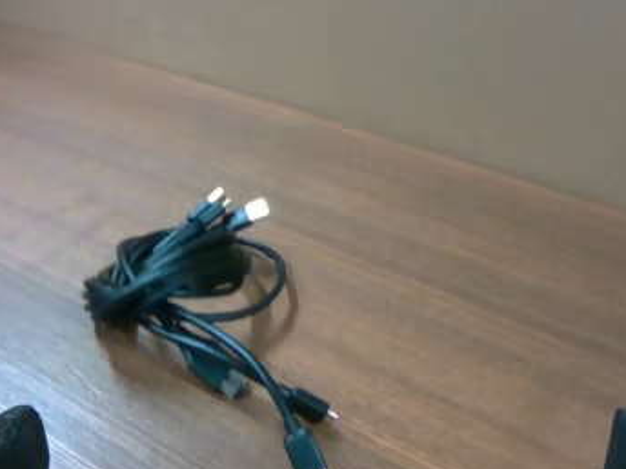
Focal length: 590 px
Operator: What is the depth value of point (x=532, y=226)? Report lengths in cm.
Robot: I'd say 51.7 cm.
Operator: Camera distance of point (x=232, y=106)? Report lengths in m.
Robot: Close to 0.681 m.
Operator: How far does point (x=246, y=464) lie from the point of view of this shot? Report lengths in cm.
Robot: Estimated at 29.3 cm.
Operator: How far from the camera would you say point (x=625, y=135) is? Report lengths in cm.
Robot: It's roughly 53.5 cm from the lens.
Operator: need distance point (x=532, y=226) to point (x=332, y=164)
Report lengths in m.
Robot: Somewhere around 0.197 m.
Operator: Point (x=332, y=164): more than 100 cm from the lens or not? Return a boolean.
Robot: false
